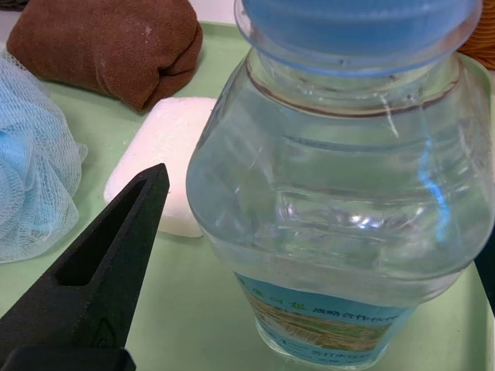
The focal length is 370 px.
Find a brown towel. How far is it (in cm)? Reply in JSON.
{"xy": [104, 38], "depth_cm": 23.6}
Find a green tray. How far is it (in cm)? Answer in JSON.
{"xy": [194, 340], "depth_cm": 17.4}
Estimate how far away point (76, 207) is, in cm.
22.3
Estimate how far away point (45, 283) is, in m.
0.07
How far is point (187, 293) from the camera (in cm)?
18.7
